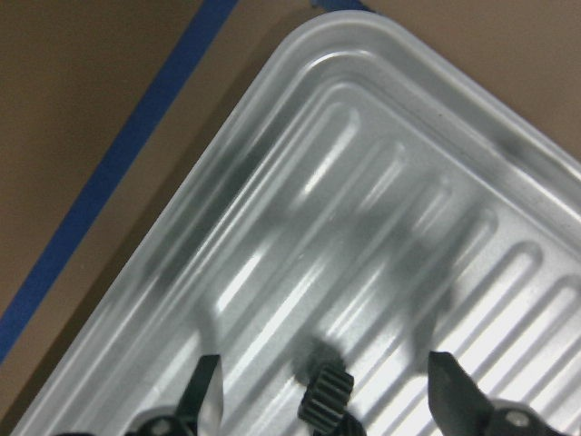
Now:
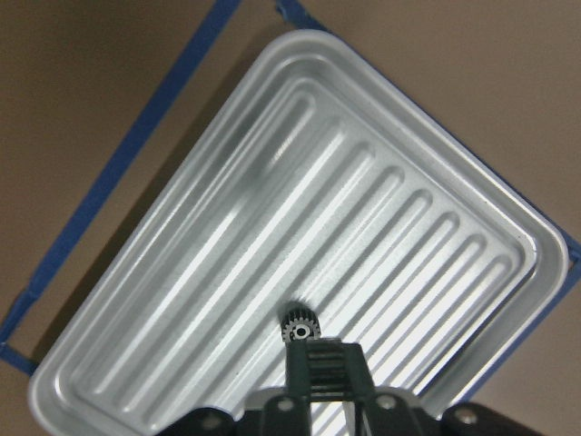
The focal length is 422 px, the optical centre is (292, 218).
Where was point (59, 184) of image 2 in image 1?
[11, 239]
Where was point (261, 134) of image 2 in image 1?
[281, 165]
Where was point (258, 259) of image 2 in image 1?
[279, 343]
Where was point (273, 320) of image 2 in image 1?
[303, 431]
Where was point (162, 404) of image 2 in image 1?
out of view
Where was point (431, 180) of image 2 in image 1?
[539, 226]
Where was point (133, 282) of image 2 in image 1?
[108, 372]
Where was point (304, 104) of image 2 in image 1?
[342, 119]
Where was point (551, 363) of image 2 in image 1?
out of view
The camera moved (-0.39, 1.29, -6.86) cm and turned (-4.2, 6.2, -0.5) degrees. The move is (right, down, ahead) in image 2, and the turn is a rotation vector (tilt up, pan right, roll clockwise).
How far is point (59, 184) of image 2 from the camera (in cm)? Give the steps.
Match in image 1: (11, 239)
Lens distortion: small
Without the rotation = (11, 239) rotated by (4.2, -6.2, 0.5) degrees = (-60, 206)
Shift in x = -60 - 59 = -119 px
Pixels from centre = -60 - 292 = -352 px
Depth = (focal length * move right - pixels from centre * move ahead) / shift = (422 * (-0.39) - (-352) * (-6.86)) / (-119) = (-164.58 - 2414.72) / (-119) = -2579.3 / (-119) = 21.7 cm
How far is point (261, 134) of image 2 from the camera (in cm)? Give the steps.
Match in image 1: (281, 165)
Lens distortion: small
Without the rotation = (281, 165) rotated by (4.2, -6.2, 0.5) degrees = (235, 132)
Shift in x = 235 - 261 = -26 px
Pixels from centre = 235 - 292 = -57 px
Depth = (focal length * move right - pixels from centre * move ahead) / shift = (422 * (-0.39) - (-57) * (-6.86)) / (-26) = (-164.58 - 391.02) / (-26) = -555.6 / (-26) = 21.4 cm
